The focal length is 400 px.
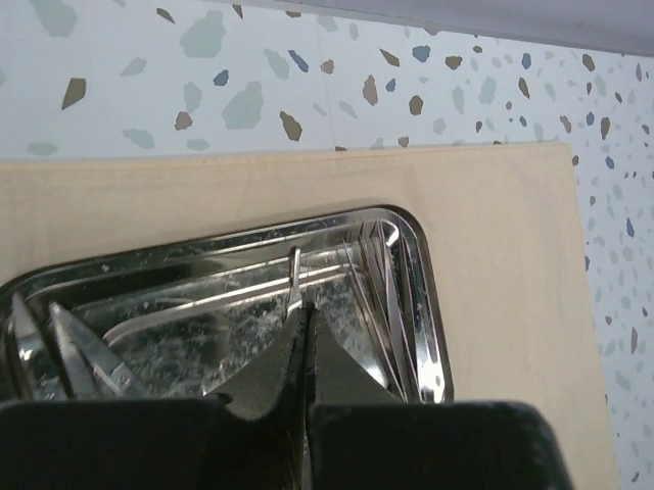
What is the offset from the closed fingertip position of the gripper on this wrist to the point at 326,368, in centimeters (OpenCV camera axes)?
(0.7, 0.2, -5.9)

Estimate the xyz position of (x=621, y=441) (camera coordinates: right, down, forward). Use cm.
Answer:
(28.3, 19.0, 38.7)

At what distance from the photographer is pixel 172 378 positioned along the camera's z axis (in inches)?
7.99

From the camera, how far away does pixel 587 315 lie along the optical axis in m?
0.369

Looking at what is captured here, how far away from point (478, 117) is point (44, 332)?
1.046 ft

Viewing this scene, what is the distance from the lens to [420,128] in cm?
29.1

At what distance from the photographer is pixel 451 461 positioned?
31mm

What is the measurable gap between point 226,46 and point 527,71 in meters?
0.267

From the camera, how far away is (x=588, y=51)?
1.299ft

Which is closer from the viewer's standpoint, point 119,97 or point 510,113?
point 119,97

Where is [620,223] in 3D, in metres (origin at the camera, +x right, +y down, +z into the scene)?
(0.296, -0.026, 0.406)

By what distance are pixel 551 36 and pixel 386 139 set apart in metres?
0.230

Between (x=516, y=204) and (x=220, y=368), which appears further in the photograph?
(x=516, y=204)

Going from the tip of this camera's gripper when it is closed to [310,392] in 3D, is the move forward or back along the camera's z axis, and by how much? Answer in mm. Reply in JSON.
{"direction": "back", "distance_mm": 73}

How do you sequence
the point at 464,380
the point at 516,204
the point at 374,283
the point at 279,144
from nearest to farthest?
the point at 279,144 → the point at 374,283 → the point at 464,380 → the point at 516,204

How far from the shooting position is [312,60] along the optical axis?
0.253 meters

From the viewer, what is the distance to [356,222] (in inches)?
10.06

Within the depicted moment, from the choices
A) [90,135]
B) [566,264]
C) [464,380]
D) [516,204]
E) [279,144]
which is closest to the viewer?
[90,135]

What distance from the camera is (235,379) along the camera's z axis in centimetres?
8.4

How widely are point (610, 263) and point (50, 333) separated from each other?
0.459 metres

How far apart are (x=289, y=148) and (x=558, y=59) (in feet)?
0.972

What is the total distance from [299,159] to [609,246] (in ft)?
1.106

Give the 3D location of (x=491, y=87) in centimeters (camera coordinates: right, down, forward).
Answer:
(13.0, -13.3, 32.7)

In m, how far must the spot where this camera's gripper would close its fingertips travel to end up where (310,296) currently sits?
0.092

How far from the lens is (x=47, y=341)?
0.178 metres

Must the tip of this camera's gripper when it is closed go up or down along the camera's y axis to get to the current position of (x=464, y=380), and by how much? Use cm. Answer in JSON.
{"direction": "down", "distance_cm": 7.4}

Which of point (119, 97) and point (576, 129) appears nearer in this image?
point (119, 97)
